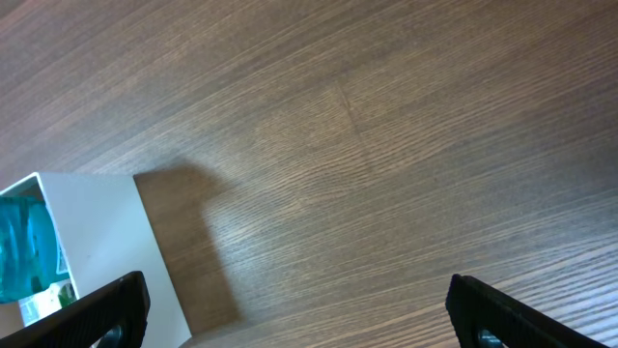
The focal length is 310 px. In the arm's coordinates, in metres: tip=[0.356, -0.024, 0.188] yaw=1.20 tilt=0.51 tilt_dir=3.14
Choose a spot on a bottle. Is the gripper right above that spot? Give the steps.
Bottle: at (33, 269)
Where the gripper would land: (350, 221)
Offset right in the picture ≈ -0.225 m
Offset up in the picture ≈ -0.032 m
Picture right, in the arm's axes = (cos(yaw), sin(yaw)) = (cos(1.20), sin(1.20)) = (0.362, 0.932)
Picture up, in the arm's axes = (-sin(yaw), cos(yaw)) = (-0.932, 0.362)
Move = offset right × picture right + offset up × picture up = -0.225 × (0.362, 0.932) + (-0.032) × (-0.932, 0.362) = (-0.052, -0.221) m
Goal = tip + move = (0.356, -0.024) + (-0.052, -0.221) = (0.304, -0.245) m
Distance to move = √((-0.052)² + (-0.221)²) = 0.227 m
Lined up (within 0.02 m)? 0.227 ≥ 0.02, so no
